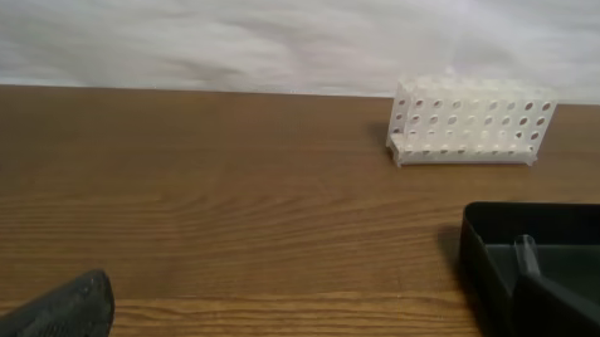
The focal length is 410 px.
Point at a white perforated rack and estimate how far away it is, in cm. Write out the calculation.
Position in the image: (463, 120)
Edge pixels: (390, 121), (549, 121)
Span in pixels = 549 - 390 = 159 px
Physical span: about 18.5 cm
Distance = focal length * physical span / span in pixels = 410 * 18.5 / 159 = 47.7 cm
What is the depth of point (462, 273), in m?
0.340
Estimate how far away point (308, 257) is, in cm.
34.4
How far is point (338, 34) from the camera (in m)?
0.597
